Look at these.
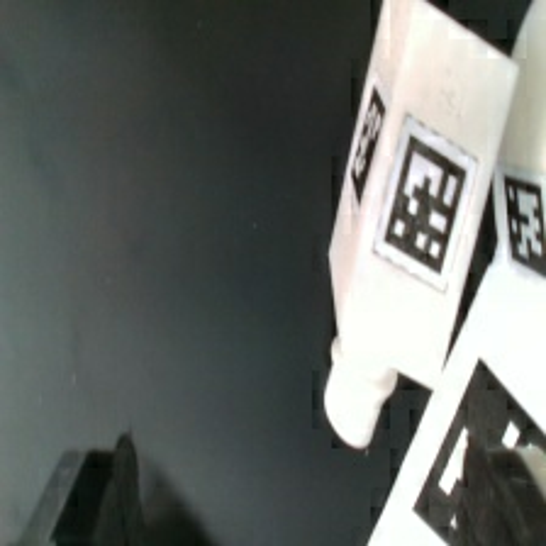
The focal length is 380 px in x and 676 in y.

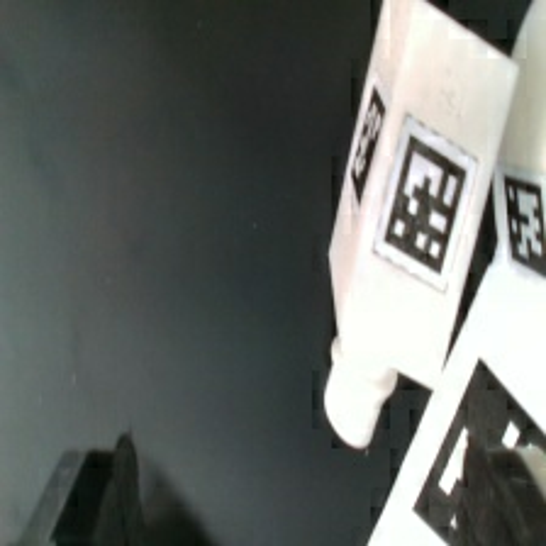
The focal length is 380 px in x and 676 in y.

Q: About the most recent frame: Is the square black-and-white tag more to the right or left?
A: Right.
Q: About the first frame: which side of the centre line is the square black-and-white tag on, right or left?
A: Right.
